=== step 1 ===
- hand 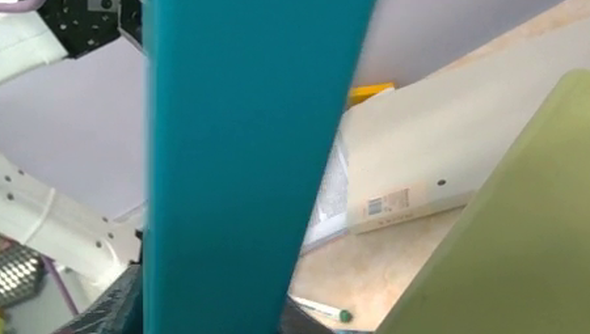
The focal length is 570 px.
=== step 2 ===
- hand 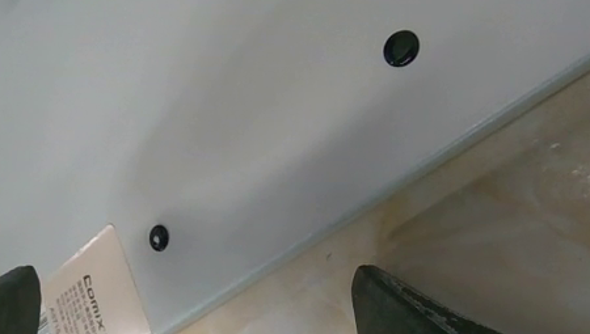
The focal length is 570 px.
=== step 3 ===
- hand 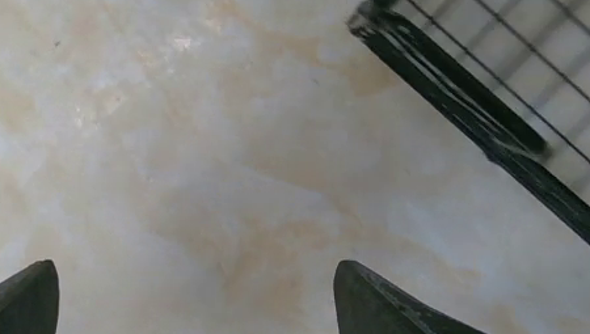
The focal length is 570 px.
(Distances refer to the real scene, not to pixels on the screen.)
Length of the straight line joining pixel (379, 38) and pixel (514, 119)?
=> It's about 5.0 cm.
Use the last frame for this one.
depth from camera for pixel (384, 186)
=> Pixel (384, 186) sits about 19.8 cm away.
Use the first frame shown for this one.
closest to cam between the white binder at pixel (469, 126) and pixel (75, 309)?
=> The white binder at pixel (469, 126) is nearer the lens.
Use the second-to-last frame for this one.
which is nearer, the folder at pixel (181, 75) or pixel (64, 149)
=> It looks like the folder at pixel (181, 75) is nearer.
